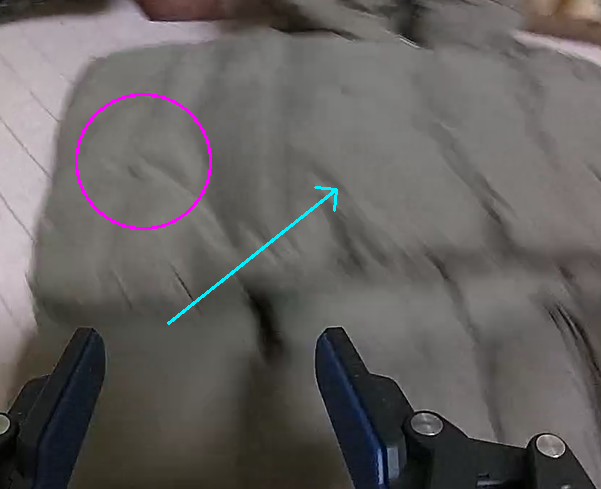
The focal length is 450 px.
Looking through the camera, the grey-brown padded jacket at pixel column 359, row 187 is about sixteen centimetres away.
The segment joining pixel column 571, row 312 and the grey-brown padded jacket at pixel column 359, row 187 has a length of thirteen centimetres.
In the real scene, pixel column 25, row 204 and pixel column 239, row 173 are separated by sixteen centimetres, point to point.
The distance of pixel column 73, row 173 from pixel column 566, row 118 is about twenty-five centimetres.
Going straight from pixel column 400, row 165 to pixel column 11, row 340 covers twenty centimetres.
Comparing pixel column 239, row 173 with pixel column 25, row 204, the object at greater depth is pixel column 25, row 204.
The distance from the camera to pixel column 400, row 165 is seventeen centimetres.
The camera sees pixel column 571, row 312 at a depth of nineteen centimetres.
